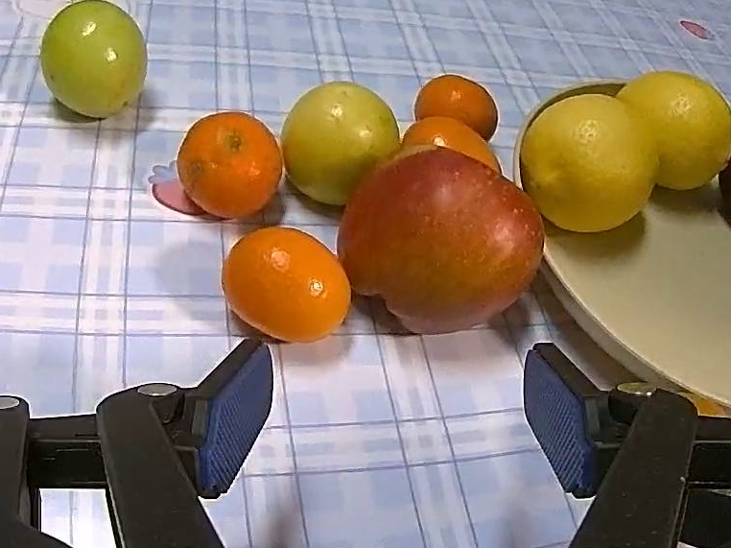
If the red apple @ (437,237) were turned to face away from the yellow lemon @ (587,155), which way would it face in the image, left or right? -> left
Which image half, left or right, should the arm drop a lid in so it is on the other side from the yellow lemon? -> left
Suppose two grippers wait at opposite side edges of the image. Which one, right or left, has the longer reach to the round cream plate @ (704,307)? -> left
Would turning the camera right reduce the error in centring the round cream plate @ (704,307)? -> yes
